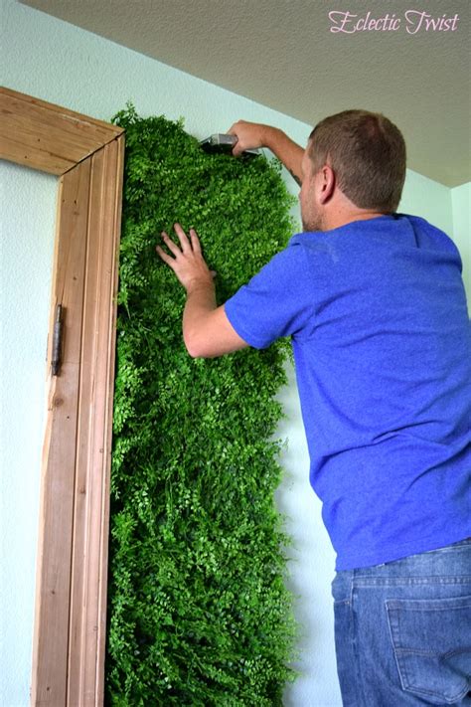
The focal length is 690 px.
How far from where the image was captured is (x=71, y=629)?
145 centimetres

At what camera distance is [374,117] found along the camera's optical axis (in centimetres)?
137

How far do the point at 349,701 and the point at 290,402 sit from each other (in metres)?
0.94

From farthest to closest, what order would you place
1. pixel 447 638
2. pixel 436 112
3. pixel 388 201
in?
pixel 436 112 > pixel 388 201 > pixel 447 638

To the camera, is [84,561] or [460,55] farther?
[460,55]

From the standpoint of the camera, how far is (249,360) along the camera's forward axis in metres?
1.82

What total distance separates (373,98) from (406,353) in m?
1.19

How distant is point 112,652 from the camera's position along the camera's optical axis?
147 centimetres

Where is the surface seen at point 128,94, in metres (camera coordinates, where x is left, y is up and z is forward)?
(0.28, 0.67, 1.79)

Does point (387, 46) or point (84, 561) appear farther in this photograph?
point (387, 46)

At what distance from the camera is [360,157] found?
1334 mm

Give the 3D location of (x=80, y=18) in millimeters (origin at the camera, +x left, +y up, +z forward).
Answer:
(377, 818, 1681)

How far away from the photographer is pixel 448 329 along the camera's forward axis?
4.08 ft

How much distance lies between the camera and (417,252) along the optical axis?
4.18ft

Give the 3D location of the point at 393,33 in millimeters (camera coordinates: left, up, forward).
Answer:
(-408, 823, 1770)

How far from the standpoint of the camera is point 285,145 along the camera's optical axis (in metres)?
1.82

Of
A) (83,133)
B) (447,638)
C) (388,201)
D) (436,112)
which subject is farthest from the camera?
(436,112)

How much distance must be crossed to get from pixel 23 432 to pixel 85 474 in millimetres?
166

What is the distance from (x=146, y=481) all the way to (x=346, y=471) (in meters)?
0.57

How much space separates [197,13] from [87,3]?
26 centimetres

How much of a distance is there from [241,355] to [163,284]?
278 mm

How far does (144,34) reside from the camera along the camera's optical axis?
1.75 m

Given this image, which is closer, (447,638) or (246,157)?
(447,638)
